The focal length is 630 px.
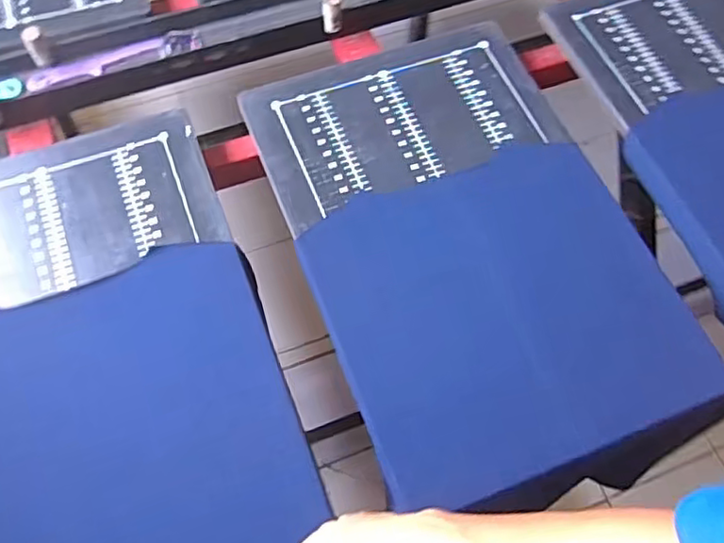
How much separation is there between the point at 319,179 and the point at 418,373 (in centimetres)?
28.4

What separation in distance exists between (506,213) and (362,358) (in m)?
0.264

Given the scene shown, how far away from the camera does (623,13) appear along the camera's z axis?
100.6 centimetres

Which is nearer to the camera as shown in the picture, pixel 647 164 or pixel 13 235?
pixel 13 235

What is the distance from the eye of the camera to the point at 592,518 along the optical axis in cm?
46.0

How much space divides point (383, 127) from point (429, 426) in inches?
16.09

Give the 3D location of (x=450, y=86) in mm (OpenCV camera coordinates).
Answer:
(128, -268, 909)

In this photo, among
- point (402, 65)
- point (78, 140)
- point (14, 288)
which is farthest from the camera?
point (402, 65)

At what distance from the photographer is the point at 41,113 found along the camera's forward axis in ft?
2.785

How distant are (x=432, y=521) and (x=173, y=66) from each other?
718mm

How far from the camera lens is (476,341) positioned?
75.2cm

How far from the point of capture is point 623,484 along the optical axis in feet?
3.428

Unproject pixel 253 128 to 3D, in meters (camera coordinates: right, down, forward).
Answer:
(-0.150, -0.197, 0.861)

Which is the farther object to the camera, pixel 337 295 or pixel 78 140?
pixel 78 140

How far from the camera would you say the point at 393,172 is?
836 mm

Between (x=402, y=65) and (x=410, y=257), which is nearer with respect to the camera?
(x=410, y=257)

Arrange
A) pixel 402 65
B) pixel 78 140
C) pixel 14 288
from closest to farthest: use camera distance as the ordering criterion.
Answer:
pixel 14 288 < pixel 78 140 < pixel 402 65

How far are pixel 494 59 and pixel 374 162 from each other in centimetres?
26.5

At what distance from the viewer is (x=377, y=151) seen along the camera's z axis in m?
0.849

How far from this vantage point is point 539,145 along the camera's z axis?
0.862 metres

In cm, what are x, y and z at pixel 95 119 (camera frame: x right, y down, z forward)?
(-84.3, -48.2, 196.1)

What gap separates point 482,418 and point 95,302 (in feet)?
1.559

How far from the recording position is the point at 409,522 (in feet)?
1.682
